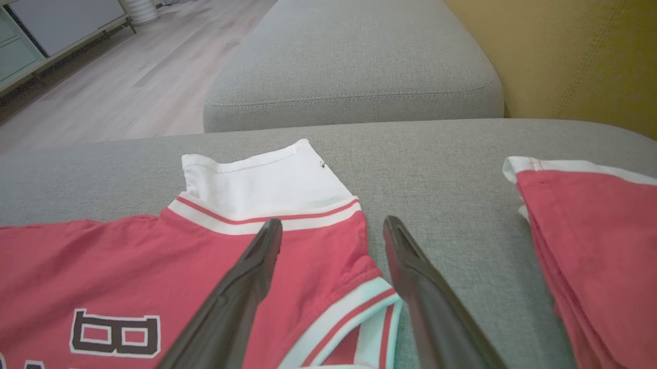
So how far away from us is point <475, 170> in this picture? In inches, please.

About 8.7in.

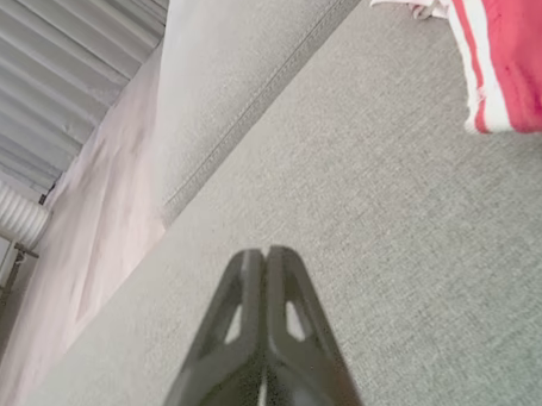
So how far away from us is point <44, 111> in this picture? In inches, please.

About 151.7in.

